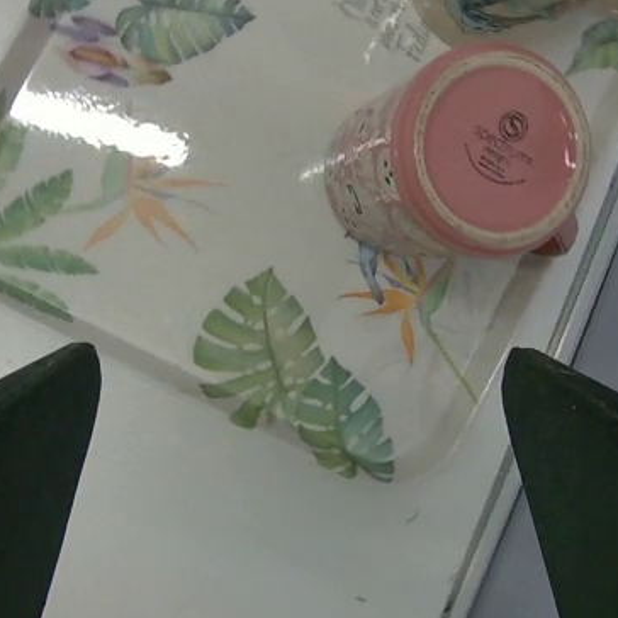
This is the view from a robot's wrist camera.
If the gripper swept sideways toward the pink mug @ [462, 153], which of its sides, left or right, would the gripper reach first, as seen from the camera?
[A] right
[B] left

[B]

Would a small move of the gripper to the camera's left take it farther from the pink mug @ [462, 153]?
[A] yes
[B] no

[A]

